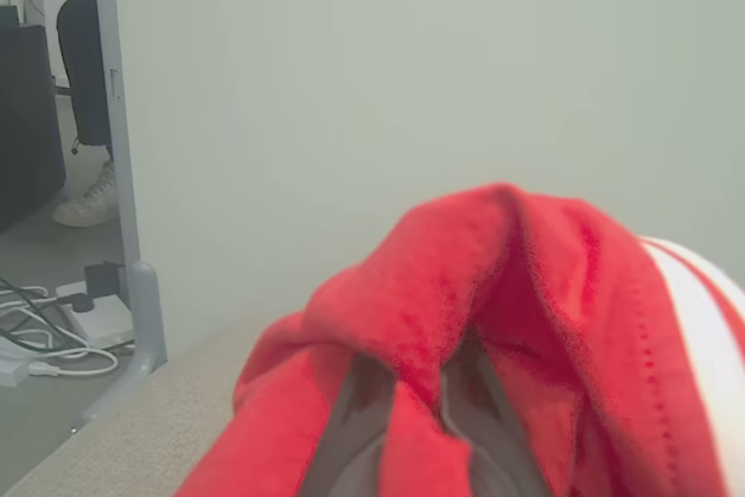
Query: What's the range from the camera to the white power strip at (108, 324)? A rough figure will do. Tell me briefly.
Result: The depth of the white power strip at (108, 324) is 44 inches.
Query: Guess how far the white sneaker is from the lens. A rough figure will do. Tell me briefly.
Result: The depth of the white sneaker is 60 inches.
